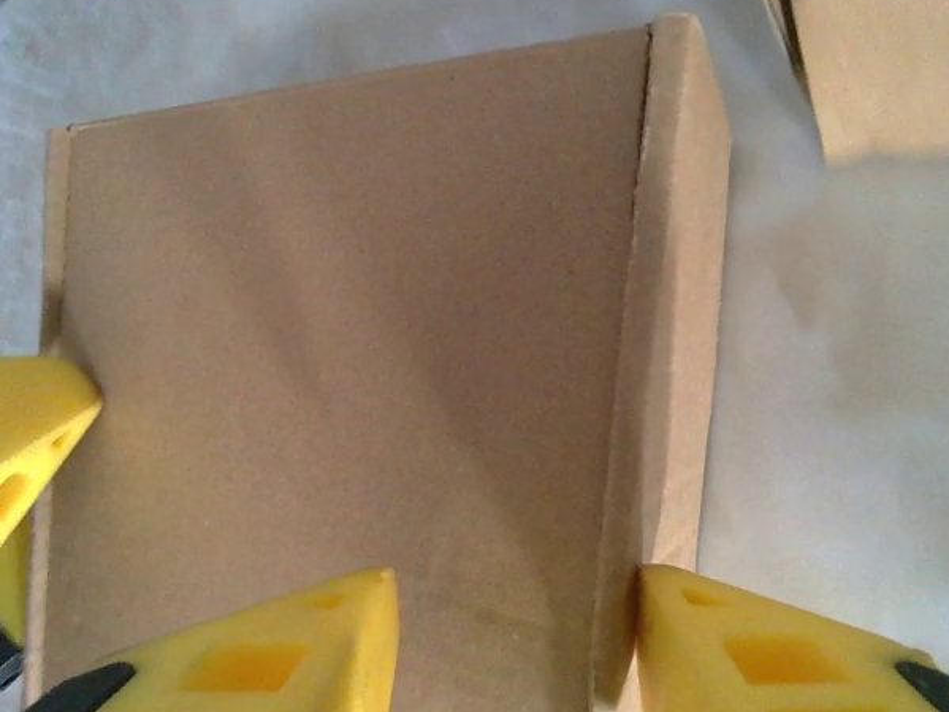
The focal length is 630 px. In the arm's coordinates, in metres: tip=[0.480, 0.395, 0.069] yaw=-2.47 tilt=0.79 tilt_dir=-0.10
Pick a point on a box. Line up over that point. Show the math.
Box: pixel (388, 317)
Going straight down, the gripper lands at: (522, 594)
Gap right in the picture ≈ -0.024 m
Gap up in the picture ≈ 0.043 m
Picture right, in the arm's axes = (cos(yaw), sin(yaw)) = (cos(-2.47), sin(-2.47)) = (-0.783, -0.622)
Picture up, in the arm's axes = (-sin(yaw), cos(yaw)) = (0.622, -0.783)
Move = gap right · picture right + gap up · picture up = -0.024 · (-0.783, -0.622) + 0.043 · (0.622, -0.783) = (0.046, -0.019) m
New position = tip + move = (0.480, 0.395) + (0.046, -0.019) = (0.526, 0.376) m
Length of the move = √(0.046² + (-0.019)²) = 0.050 m
Already lined up (within 0.02 m)? 0.050 ≥ 0.02, so no
